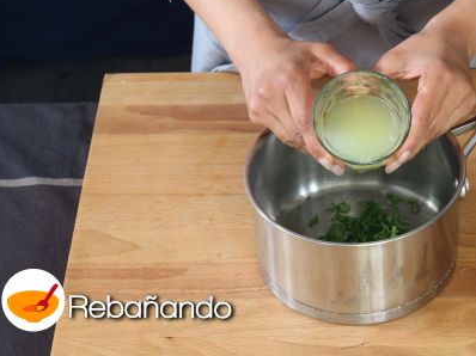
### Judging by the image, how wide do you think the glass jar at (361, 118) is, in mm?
In reality, the glass jar at (361, 118) is 76 mm wide.

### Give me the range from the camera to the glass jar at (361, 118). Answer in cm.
From the lens, the glass jar at (361, 118) is about 123.4 cm away.

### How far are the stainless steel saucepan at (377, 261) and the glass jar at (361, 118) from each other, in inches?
The real-world distance between the stainless steel saucepan at (377, 261) and the glass jar at (361, 118) is approximately 4.9 in.

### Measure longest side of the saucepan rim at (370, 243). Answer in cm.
The physical length of the saucepan rim at (370, 243) comes to roughly 15.7 cm.

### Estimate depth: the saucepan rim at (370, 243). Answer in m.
The saucepan rim at (370, 243) appears at a camera distance of 1.144 m.

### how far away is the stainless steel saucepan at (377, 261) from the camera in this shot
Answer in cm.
The stainless steel saucepan at (377, 261) sits 116.7 cm from the camera.

